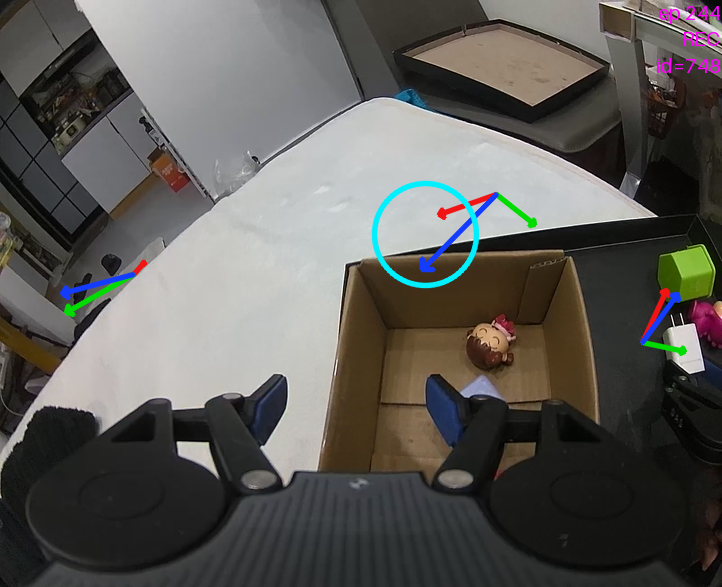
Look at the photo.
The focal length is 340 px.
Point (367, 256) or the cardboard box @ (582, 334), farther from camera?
point (367, 256)
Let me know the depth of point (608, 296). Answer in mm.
approx. 251 mm
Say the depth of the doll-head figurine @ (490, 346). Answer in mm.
approx. 234 mm
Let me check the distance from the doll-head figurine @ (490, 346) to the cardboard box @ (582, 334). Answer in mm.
approx. 80 mm
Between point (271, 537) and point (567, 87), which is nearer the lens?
point (271, 537)
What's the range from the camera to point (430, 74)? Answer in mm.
approx. 537 mm
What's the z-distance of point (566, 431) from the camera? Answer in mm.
approx. 77 mm
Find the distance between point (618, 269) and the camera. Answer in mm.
approx. 257 mm
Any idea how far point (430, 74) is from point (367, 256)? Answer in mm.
approx. 443 mm
